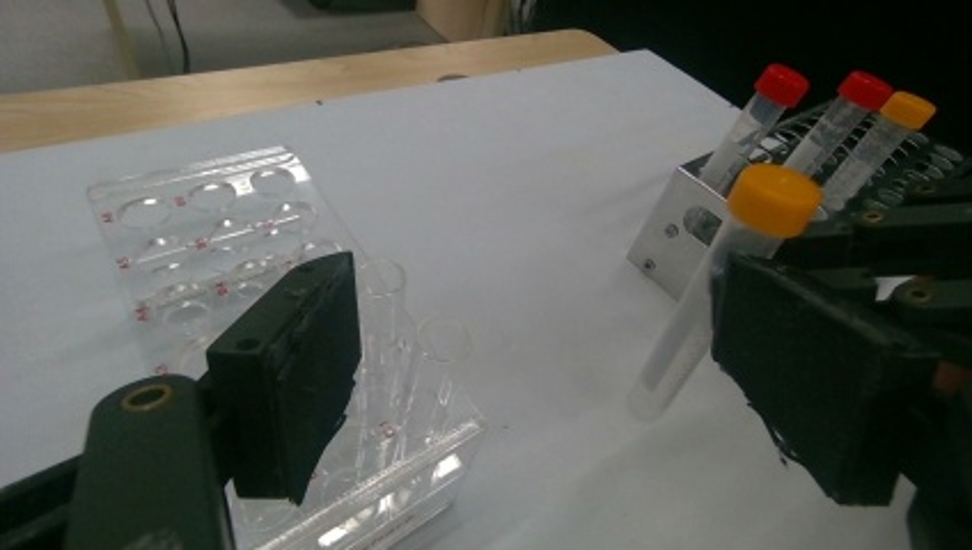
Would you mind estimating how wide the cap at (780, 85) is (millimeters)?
20mm.

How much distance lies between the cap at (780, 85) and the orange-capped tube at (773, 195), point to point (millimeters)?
141mm.

